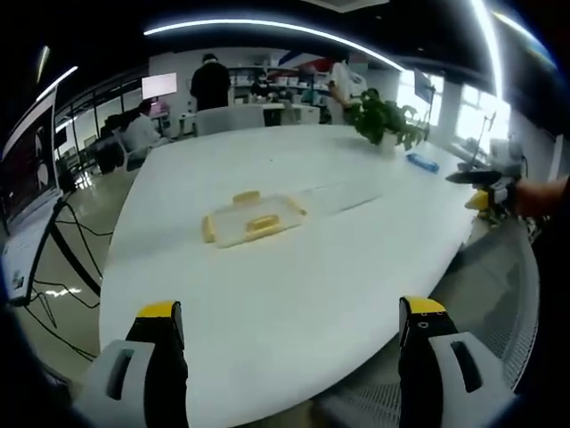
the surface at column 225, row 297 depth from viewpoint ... 0.2 m
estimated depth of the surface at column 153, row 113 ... 1.9 m
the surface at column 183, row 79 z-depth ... 3.1 m
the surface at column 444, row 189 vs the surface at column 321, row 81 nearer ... the surface at column 444, row 189
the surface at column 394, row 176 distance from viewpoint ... 0.6 m
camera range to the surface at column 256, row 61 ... 3.8 m
